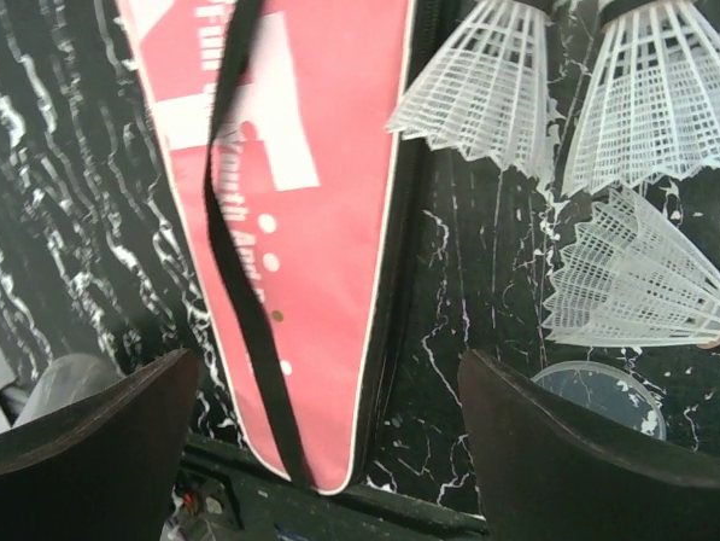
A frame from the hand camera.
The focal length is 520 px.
<question>Does dragging the white shuttlecock at <642, 295> leftward take it away from the middle of the image?</question>
<answer>no</answer>
<question>Which half of the photo should I crop off to remove the white shuttlecock at <642, 295>, left or right?</question>
<answer>right</answer>
